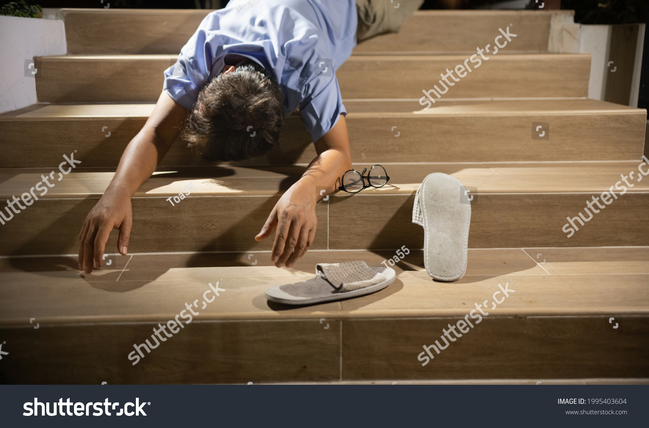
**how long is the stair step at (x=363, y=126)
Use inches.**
66.8 inches

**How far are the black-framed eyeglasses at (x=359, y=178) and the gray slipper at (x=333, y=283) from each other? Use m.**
0.345 meters

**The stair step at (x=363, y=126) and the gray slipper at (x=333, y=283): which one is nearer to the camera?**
The gray slipper

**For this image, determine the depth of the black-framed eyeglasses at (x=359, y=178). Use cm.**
166.7 centimeters

